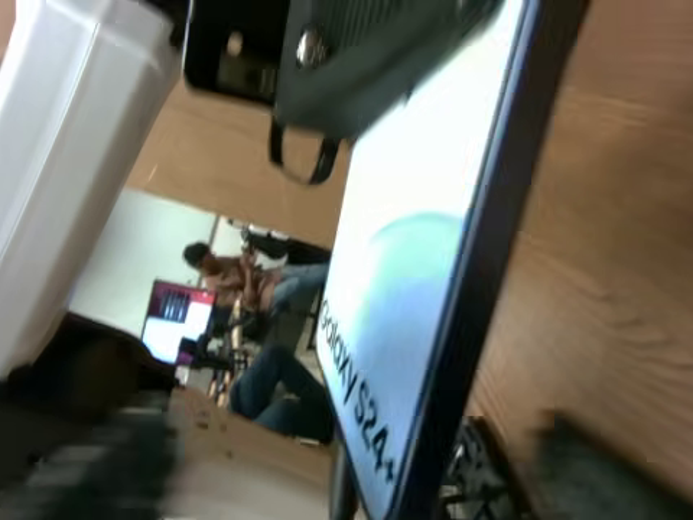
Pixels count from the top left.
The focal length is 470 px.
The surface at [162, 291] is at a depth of 119 inches.
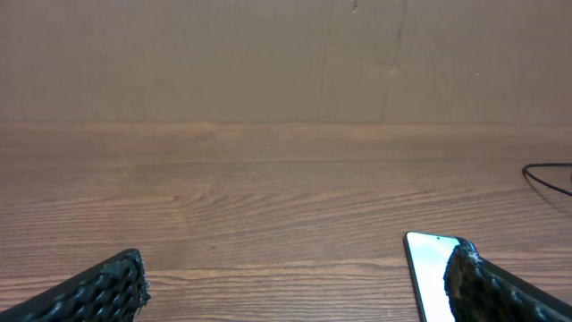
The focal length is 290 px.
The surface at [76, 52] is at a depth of 20 inches.
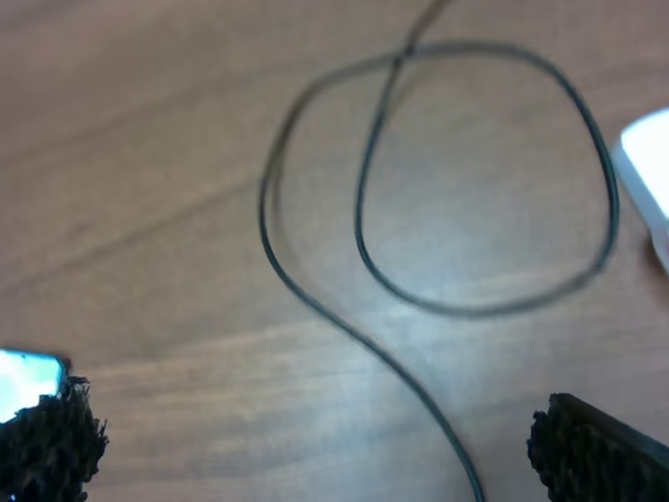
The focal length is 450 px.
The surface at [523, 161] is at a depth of 12 inches.
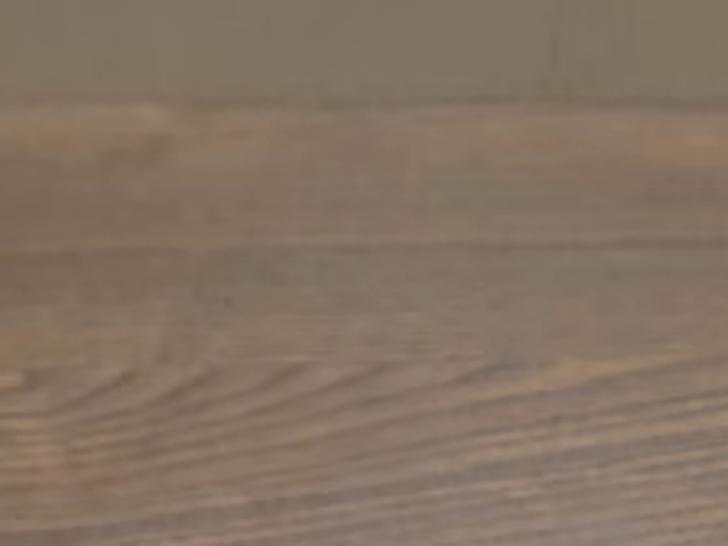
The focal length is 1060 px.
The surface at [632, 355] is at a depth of 16 inches.
